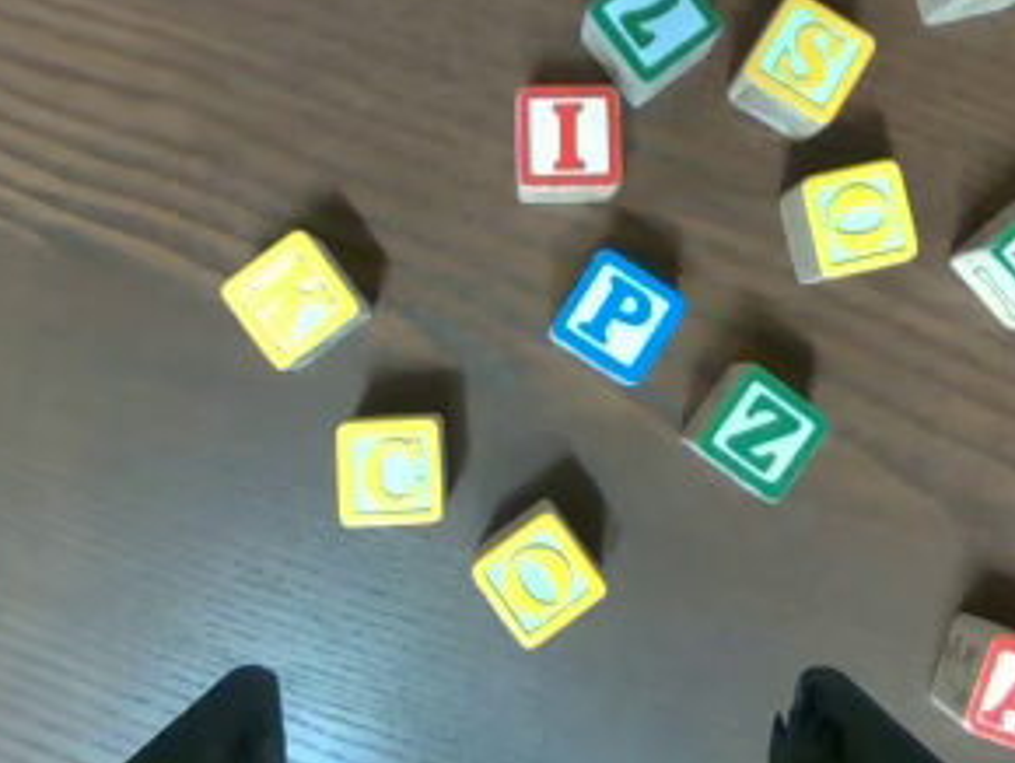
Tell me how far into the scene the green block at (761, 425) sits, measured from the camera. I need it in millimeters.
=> 330 mm
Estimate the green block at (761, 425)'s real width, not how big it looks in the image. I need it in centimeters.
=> 3.6 cm
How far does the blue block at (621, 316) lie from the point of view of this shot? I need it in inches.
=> 13.0 in
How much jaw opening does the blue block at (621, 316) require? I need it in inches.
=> 1.2 in
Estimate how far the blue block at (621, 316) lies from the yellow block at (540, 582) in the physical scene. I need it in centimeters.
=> 8.0 cm
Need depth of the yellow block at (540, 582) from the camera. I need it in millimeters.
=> 328 mm
